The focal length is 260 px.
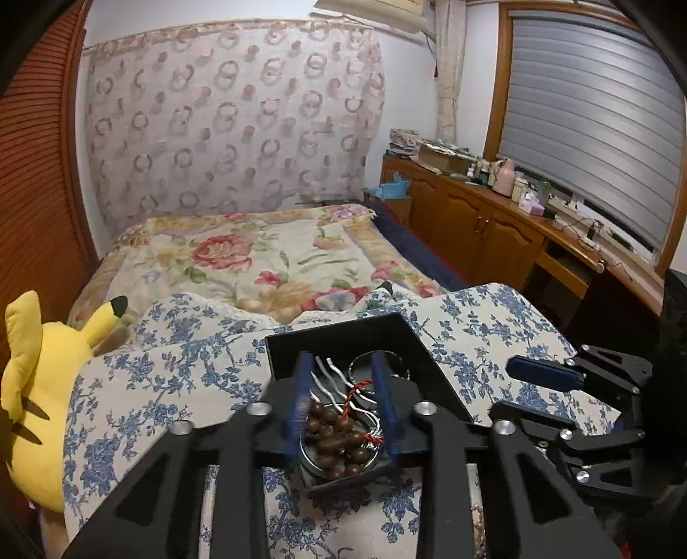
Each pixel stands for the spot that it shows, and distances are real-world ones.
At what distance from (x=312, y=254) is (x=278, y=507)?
2.993 feet

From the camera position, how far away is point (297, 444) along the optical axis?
0.227ft

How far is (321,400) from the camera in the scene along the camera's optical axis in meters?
0.210

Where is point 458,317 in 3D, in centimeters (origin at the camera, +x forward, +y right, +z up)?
(33.9, 15.9, -3.3)

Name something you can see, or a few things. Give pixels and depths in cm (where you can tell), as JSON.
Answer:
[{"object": "floral cover", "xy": [257, 262], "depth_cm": 91.9}, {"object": "brown wooden bead bracelet", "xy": [335, 438]}, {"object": "black jewelry box", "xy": [411, 339], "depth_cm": 23.4}, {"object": "yellow plush toy", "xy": [38, 395]}]

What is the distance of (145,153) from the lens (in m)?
1.258

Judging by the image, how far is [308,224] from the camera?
1.210 metres

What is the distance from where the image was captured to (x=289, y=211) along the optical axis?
1314 millimetres

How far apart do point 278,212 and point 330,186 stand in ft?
2.868

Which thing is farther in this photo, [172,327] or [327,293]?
[327,293]

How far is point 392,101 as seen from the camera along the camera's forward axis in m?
1.755

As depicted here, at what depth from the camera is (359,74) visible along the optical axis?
4.943 ft

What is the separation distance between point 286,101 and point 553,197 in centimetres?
192.7

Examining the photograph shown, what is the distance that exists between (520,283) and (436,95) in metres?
1.741

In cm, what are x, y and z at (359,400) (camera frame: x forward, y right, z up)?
(21.6, 1.4, -9.3)

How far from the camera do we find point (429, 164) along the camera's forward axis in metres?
1.632

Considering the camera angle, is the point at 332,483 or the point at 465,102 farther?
the point at 465,102

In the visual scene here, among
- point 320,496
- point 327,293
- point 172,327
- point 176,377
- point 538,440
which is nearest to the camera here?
point 538,440
